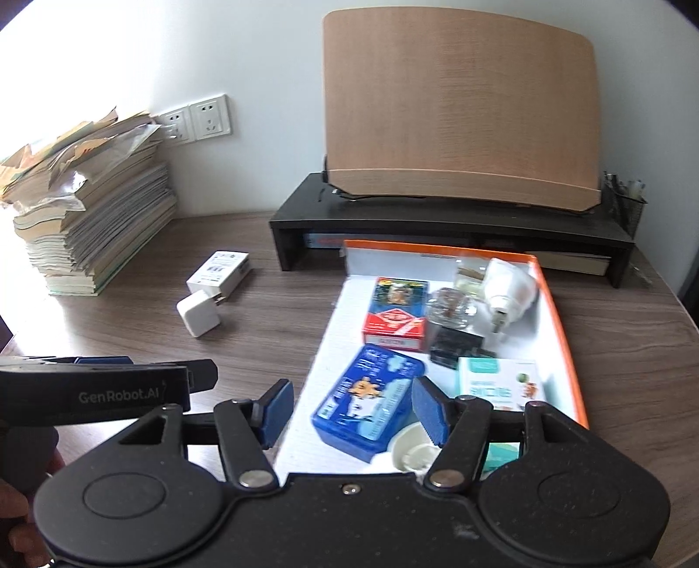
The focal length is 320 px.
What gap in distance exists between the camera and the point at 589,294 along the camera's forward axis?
34.4 centimetres

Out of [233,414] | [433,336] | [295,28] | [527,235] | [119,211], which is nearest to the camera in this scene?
[233,414]

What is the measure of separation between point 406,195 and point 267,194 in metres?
0.317

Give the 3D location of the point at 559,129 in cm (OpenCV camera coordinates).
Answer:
(27.6, -23.1, 31.8)

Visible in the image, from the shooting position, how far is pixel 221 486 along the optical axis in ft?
0.169

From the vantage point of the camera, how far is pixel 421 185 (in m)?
0.381

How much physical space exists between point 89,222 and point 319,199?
1.287ft

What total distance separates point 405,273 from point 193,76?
1.786 feet

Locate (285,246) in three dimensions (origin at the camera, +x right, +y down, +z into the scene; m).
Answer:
(-0.084, -0.076, 0.414)

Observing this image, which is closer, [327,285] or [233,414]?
[233,414]

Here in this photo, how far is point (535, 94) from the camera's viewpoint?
1.003 feet

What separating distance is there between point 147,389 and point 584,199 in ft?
1.600

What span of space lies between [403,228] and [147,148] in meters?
0.539

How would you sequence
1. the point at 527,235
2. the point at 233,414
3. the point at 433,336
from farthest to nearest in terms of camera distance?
the point at 527,235
the point at 433,336
the point at 233,414

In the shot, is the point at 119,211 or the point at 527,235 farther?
the point at 119,211

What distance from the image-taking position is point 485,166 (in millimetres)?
366

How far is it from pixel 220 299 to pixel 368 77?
344mm

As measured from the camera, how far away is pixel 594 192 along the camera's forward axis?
328 millimetres

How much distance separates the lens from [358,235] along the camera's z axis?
417mm

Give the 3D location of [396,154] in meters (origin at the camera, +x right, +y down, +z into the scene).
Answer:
(0.059, -0.193, 0.383)

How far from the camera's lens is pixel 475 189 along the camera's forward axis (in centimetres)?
37.0

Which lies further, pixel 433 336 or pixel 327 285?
pixel 327 285

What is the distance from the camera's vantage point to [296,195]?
44.5 cm
